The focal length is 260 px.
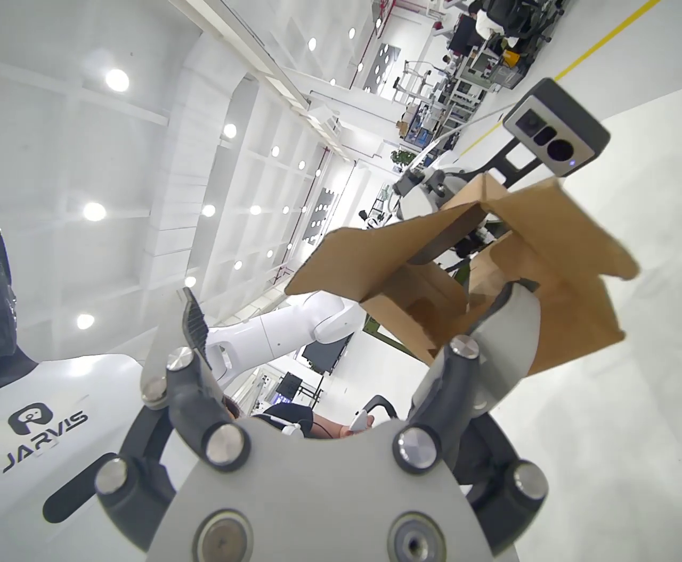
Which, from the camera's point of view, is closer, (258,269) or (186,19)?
(186,19)

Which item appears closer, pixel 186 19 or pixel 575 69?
pixel 575 69

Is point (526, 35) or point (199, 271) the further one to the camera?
point (199, 271)

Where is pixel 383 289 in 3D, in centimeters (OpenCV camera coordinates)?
(2.4, 1.3, 14.0)

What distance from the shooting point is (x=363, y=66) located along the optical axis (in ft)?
16.029

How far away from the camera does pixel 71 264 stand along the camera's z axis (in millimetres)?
2940

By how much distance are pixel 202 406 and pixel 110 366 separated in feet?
1.233

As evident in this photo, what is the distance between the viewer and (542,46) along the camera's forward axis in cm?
197.2

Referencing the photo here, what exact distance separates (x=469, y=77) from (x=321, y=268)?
10.895 ft

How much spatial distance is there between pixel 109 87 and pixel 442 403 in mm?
4272

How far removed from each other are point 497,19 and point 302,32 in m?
3.392

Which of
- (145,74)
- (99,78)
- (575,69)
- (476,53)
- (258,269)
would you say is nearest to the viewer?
(575,69)

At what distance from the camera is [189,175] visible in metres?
3.773

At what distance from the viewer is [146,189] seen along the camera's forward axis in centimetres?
346.5

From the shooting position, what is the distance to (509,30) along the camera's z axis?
1.881m

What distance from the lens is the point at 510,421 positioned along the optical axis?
1.153 feet

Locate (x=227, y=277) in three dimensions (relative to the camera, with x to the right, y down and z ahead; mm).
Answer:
(-2303, 244, 5196)

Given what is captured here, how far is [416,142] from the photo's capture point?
3.783 m

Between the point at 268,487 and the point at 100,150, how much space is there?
422.4cm

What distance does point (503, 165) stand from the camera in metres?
0.231

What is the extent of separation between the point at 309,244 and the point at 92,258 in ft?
13.675

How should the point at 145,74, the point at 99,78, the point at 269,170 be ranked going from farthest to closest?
the point at 269,170 > the point at 145,74 > the point at 99,78

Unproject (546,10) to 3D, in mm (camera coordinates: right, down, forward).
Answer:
(1720, -2109, 1829)
